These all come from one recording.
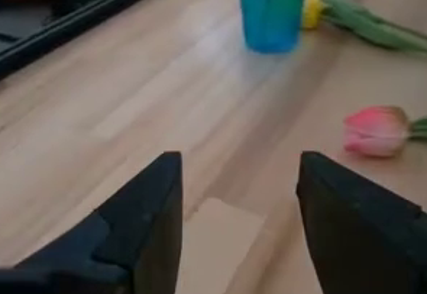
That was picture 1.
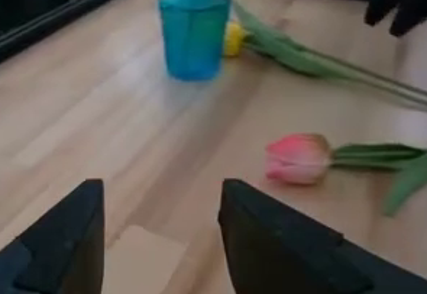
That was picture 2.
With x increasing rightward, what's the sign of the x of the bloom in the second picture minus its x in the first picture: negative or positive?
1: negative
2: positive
1
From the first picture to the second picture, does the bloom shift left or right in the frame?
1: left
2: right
1
